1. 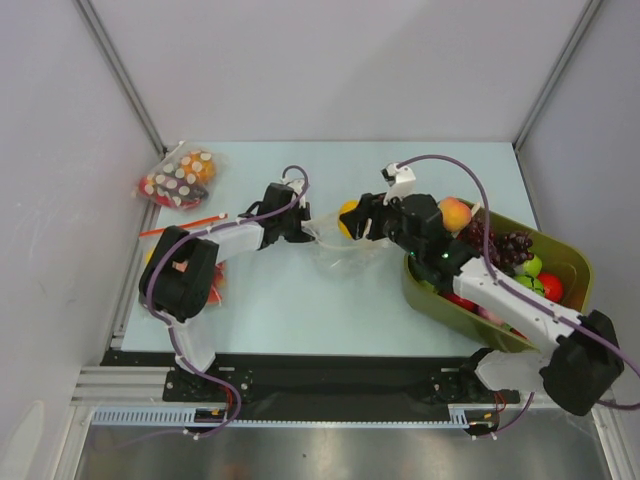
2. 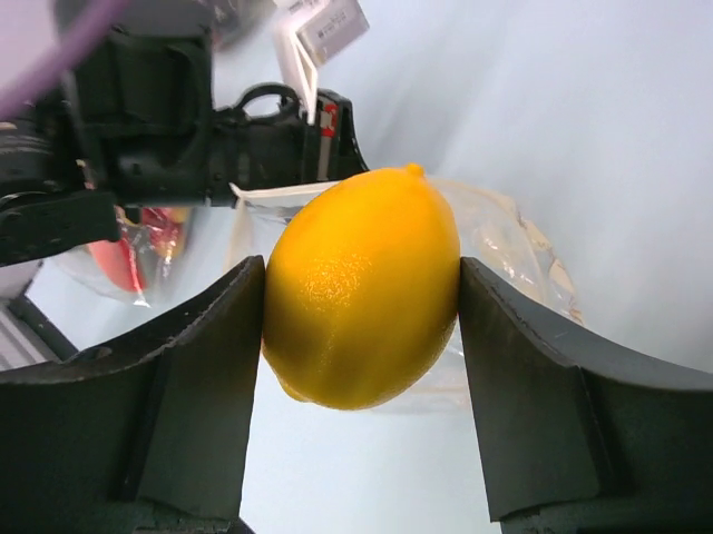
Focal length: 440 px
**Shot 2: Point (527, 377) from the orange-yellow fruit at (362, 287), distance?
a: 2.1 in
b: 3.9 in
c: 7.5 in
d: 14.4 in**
a

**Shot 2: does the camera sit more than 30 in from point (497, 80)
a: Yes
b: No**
b

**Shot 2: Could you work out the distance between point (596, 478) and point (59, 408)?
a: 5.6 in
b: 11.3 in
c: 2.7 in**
c

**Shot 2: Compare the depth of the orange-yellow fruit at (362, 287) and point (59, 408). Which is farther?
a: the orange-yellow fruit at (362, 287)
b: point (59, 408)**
a

